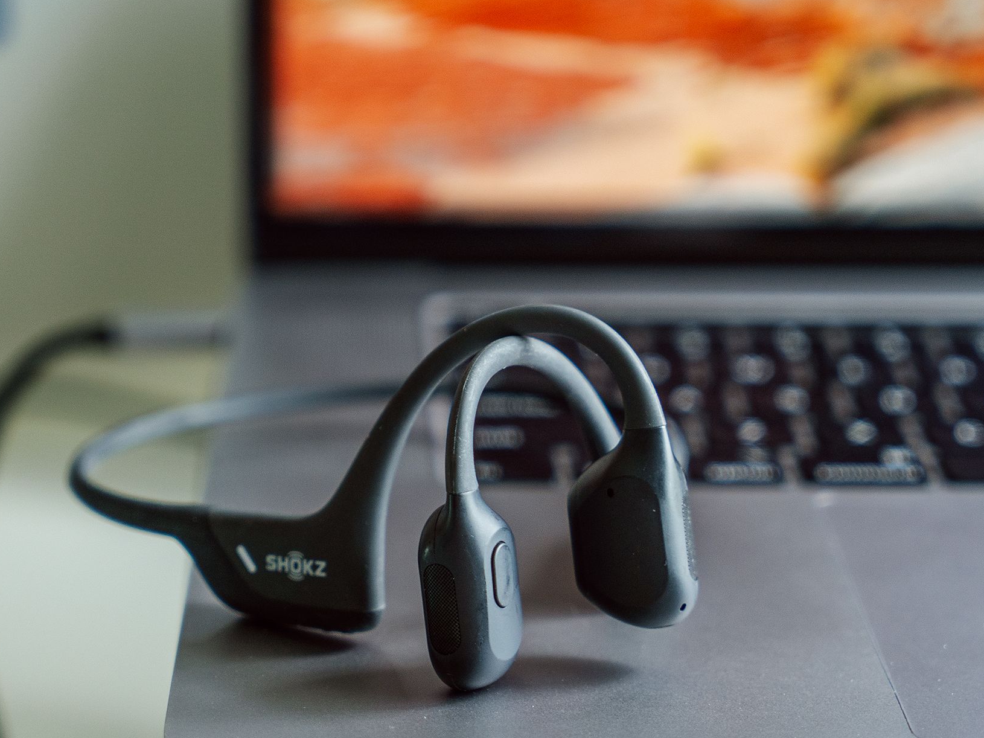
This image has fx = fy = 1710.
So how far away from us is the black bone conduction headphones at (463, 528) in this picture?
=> 35.5 cm
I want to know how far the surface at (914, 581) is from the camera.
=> 42.3 cm
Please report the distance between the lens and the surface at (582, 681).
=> 37.3 cm
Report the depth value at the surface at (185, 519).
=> 39.9 cm
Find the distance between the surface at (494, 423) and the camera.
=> 50.3 cm
